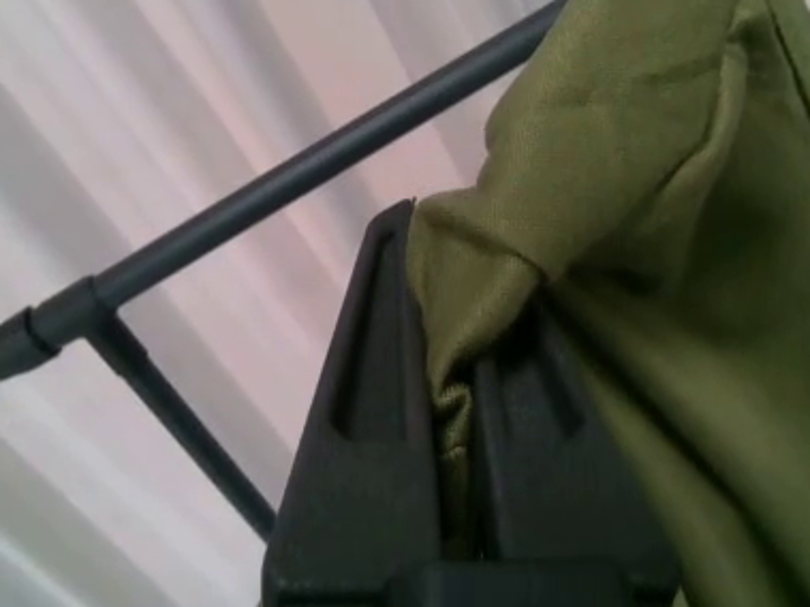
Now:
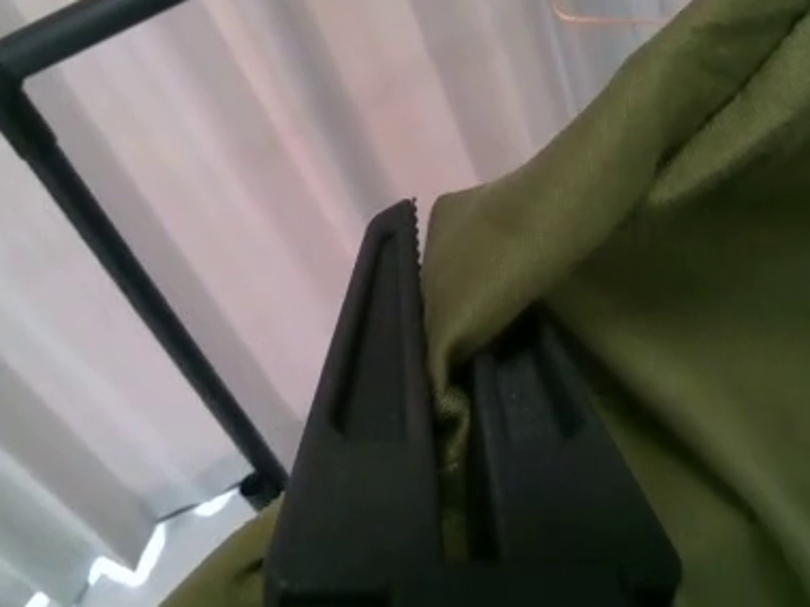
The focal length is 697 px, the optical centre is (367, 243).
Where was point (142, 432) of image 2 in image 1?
[214, 572]
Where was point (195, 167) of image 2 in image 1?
[250, 309]
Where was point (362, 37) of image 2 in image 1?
[398, 171]
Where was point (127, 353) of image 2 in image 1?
[196, 494]
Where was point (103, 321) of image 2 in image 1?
[171, 465]
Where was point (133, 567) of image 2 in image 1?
out of view
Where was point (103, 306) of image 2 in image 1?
[171, 451]
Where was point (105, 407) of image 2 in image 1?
[177, 549]
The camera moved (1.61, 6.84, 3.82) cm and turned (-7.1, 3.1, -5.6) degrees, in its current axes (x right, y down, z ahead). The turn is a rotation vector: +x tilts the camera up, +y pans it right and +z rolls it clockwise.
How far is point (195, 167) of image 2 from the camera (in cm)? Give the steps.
Same point in image 1: (250, 309)
Lens distortion: small
With the camera's turn undone = (250, 309) rotated by (7.1, -3.1, 5.6) degrees = (210, 209)
Parallax in y = 209 - 167 = 42 px
Pixels from centre = 209 - 243 = -34 px
Depth = (focal length * move down - pixels from centre * move ahead) / parallax = (697 * 6.84 - (-34) * 3.82) / 42 = (4767.48 - (-129.88)) / 42 = 4897.36 / 42 = 116.6 cm
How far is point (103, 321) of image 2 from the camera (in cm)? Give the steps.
Same point in image 1: (171, 465)
Lens distortion: small
With the camera's turn undone = (171, 465) rotated by (7.1, -3.1, 5.6) degrees = (120, 355)
Parallax in y = 355 - 321 = 34 px
Pixels from centre = 355 - 243 = 112 px
Depth = (focal length * move down - pixels from centre * move ahead) / parallax = (697 * 6.84 - 112 * 3.82) / 34 = (4767.48 - 427.84) / 34 = 4339.64 / 34 = 127.6 cm
